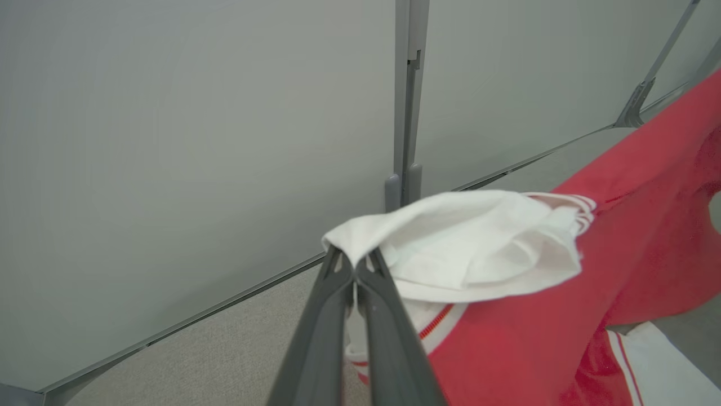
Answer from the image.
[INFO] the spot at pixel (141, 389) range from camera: 29 cm
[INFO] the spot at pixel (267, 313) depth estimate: 34 cm
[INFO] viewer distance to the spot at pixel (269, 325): 32 cm
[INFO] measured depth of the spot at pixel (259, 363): 29 cm
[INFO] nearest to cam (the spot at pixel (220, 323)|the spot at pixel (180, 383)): the spot at pixel (180, 383)
